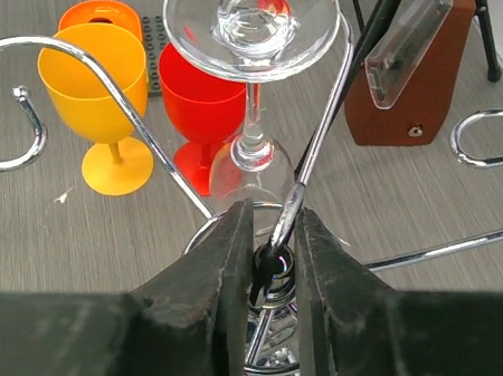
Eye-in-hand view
How far forward is the red cup at x=212, y=126, measured from the fingertips along where the gripper points?
[1] 20.5 cm
[2] 9.5 cm
[3] 44.5 cm
[4] 96.7 cm
1

If you want to line up with the red cup at x=212, y=126, is it a left or a right move?
[1] left
[2] right
1

